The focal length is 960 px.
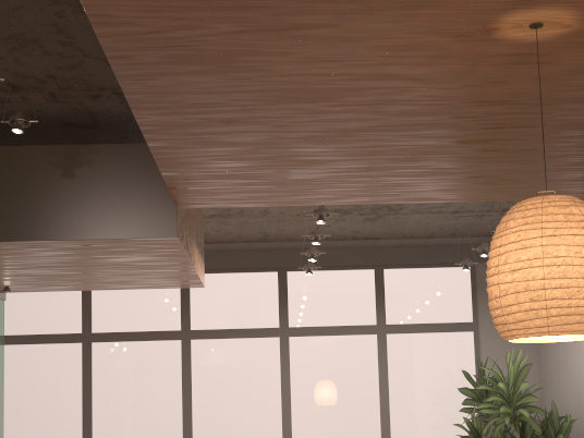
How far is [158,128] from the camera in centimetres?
418

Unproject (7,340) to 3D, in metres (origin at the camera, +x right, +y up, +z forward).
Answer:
(-2.93, -1.25, 9.90)

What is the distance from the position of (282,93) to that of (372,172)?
134 centimetres

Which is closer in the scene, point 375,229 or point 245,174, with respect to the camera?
point 245,174

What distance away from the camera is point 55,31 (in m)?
4.67

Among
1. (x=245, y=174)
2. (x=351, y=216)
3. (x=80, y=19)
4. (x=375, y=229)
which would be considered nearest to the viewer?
(x=80, y=19)

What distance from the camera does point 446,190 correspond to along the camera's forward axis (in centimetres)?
544

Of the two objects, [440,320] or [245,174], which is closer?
[245,174]

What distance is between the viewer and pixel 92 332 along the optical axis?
994cm

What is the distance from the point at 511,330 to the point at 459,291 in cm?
728

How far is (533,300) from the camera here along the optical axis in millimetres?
2838

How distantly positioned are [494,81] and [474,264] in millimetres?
6612

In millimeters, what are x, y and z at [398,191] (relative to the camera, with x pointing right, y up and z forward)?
(599, 154, 5434)

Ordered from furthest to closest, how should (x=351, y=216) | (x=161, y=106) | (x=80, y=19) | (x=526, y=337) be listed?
(x=351, y=216), (x=80, y=19), (x=161, y=106), (x=526, y=337)

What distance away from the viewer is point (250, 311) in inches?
394

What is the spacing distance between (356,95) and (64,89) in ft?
7.35

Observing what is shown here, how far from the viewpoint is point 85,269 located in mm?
6726

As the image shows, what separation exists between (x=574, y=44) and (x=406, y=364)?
689 centimetres

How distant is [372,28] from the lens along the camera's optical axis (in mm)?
3197

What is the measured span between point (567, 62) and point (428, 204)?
5.05m

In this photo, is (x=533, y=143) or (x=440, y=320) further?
(x=440, y=320)

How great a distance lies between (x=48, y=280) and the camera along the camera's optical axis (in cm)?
717

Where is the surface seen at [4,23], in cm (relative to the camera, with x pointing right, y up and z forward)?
(-133, 90, 458)
